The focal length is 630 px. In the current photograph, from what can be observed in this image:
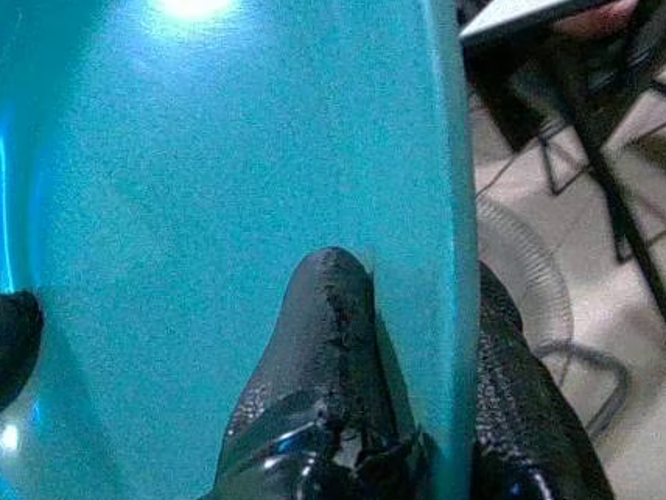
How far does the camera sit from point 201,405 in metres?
0.13

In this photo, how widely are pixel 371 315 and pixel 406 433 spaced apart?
1.6cm

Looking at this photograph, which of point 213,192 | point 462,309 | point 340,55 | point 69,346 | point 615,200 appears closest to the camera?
point 462,309

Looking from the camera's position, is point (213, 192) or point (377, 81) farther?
point (213, 192)

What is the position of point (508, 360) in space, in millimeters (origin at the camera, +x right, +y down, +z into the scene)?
(19, 12, 69)

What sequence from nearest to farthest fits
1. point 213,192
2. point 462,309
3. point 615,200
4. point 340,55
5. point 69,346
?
point 462,309 → point 340,55 → point 213,192 → point 69,346 → point 615,200

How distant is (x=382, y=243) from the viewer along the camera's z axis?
0.08 meters

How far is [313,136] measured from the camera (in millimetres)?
103

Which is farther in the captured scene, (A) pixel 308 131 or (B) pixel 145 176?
(B) pixel 145 176

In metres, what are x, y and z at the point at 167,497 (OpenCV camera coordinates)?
(-0.036, 0.053, 0.139)

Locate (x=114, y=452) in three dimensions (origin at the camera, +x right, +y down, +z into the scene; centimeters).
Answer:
(-5.3, 4.9, 15.5)

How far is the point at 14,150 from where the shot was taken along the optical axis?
0.19 m

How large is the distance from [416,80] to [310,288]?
0.103 ft

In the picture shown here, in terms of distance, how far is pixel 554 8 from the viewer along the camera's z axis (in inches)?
25.44

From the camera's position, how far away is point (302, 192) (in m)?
0.11

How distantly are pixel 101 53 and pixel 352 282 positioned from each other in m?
0.11

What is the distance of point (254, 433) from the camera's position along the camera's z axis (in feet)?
0.21

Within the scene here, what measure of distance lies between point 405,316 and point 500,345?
0.037 feet

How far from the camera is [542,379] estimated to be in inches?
2.76

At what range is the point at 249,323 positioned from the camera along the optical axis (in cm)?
11.8

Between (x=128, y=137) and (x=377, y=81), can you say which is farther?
(x=128, y=137)

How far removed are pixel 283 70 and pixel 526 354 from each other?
6.4cm

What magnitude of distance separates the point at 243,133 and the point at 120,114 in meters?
0.05
